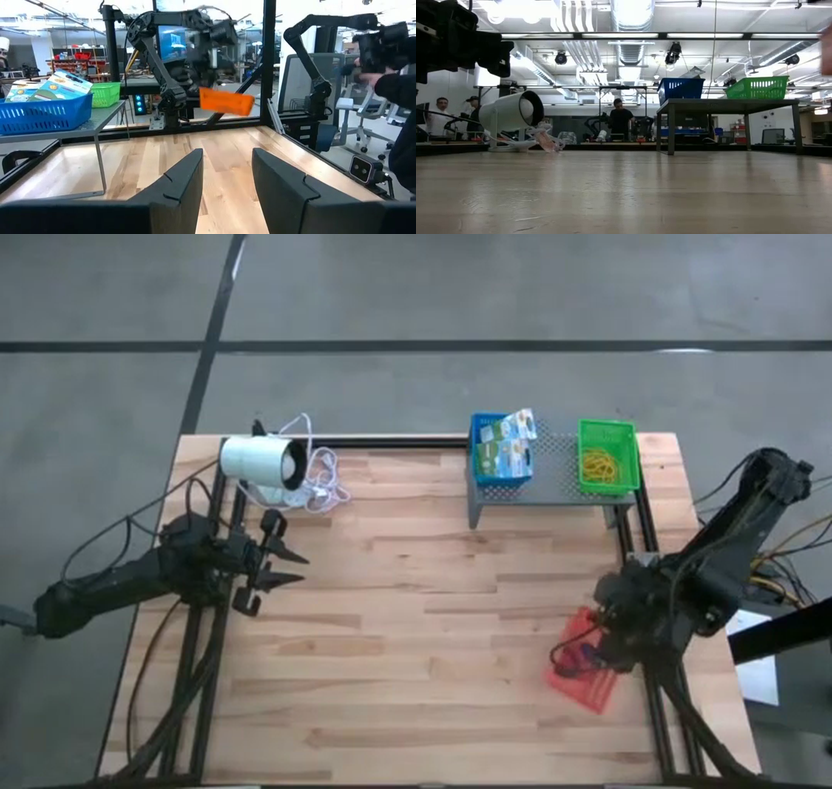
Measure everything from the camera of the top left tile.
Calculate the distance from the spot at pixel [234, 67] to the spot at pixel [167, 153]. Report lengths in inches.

~12.1in

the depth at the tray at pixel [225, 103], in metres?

~0.568m

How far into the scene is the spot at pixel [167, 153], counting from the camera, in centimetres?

~60.0cm

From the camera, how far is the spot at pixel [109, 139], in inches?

~28.1in

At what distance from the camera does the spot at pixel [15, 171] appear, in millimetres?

~481mm

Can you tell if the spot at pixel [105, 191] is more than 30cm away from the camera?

yes

